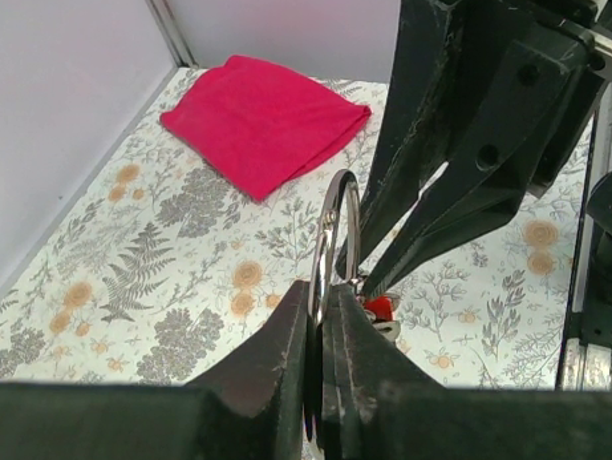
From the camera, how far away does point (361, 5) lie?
2.539 feet

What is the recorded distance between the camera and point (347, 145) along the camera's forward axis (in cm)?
74.7

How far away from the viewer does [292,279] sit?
2.078 ft

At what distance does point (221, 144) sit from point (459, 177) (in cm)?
64.1

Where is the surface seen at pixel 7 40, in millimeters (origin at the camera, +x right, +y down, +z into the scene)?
(-400, -253, 700)

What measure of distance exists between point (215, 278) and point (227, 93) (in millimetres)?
333

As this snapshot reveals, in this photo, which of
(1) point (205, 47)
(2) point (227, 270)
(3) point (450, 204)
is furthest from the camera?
(1) point (205, 47)

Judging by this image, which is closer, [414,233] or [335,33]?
[414,233]

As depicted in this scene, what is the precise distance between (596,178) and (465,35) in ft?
1.766

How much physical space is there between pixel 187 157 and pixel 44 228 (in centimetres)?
23.9

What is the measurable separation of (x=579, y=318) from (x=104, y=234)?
2.054 feet

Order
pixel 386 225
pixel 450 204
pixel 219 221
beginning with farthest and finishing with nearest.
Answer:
pixel 219 221, pixel 386 225, pixel 450 204

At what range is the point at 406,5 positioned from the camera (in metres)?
0.168

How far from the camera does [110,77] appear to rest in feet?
2.844

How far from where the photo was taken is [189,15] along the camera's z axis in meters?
0.920

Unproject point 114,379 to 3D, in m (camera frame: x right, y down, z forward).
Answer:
(-0.223, 0.175, 0.610)

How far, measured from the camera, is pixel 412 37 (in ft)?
0.564

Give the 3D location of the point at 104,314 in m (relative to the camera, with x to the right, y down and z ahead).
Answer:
(-0.258, 0.108, 0.671)

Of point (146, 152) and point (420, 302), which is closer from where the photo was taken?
point (420, 302)

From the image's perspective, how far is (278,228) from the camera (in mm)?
686

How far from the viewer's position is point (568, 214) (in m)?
0.597

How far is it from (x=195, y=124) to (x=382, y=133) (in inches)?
26.63

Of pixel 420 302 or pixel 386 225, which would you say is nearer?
pixel 386 225
